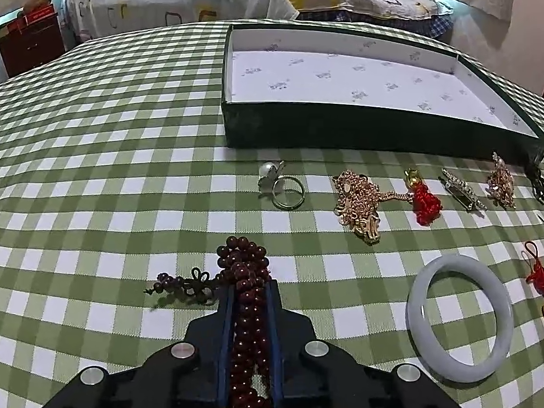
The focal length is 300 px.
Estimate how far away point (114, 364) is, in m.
0.109
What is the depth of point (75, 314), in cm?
12.2
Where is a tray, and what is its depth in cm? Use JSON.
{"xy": [368, 83], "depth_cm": 27.3}
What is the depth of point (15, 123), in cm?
24.8
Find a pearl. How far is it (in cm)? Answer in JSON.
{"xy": [283, 187], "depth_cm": 17.5}
